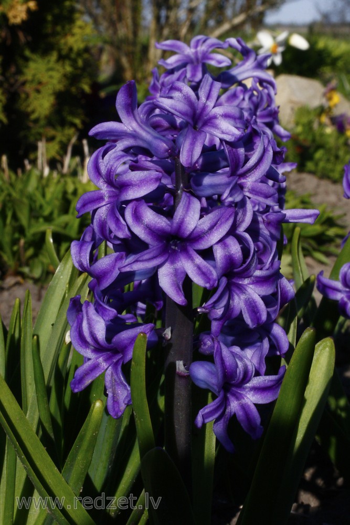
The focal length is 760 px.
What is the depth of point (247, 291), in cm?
26.1
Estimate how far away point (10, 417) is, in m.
0.266
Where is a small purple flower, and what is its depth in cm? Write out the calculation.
Position in the image: (104, 351)
Opposite edges: (78, 295), (119, 416)
Size in pixels = sqrt((119 - 78)^2 + (416 - 295)^2) = 128 px
True size ≈ 4.6 cm
Depth = focal length * true size / size in pixels = 760 * 4.6 / 128 = 27.3 cm
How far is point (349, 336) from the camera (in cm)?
60.7
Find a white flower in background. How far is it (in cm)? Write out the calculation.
Position in the image: (279, 44)
Opposite edges: (258, 50), (308, 42)
Size in pixels = sqrt((308 - 258)^2 + (50 - 42)^2) = 51 px
True size ≈ 7.8 cm
Depth = focal length * true size / size in pixels = 760 * 7.8 / 51 = 116.2 cm
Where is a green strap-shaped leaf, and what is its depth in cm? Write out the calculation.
Position in the image: (140, 396)
Opposite edges: (137, 335), (144, 455)
Size in pixels = sqrt((144 - 137)^2 + (455 - 335)^2) = 120 px
True size ≈ 4.0 cm
Depth = focal length * true size / size in pixels = 760 * 4.0 / 120 = 25.3 cm
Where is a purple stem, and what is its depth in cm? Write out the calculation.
Position in the image: (172, 355)
Opposite edges: (178, 158), (186, 484)
Size in pixels = sqrt((186 - 178)^2 + (484 - 158)^2) = 326 px
True size ≈ 11.8 cm
Depth = focal length * true size / size in pixels = 760 * 11.8 / 326 = 27.5 cm
